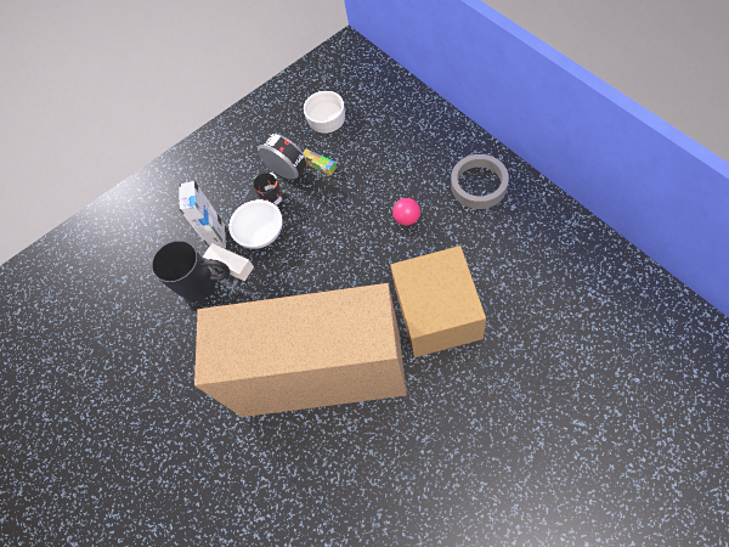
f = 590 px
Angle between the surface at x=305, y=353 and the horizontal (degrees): 0
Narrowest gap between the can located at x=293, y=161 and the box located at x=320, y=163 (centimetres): 1
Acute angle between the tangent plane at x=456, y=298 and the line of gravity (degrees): 90
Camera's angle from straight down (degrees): 26
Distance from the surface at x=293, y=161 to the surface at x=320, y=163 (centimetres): 6
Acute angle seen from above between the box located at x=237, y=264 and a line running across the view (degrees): 28
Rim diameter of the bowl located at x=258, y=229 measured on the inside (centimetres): 8
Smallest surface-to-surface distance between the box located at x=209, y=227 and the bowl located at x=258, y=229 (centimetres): 2
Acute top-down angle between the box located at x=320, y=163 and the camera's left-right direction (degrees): 32
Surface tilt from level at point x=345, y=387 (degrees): 90
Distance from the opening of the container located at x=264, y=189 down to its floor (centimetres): 4
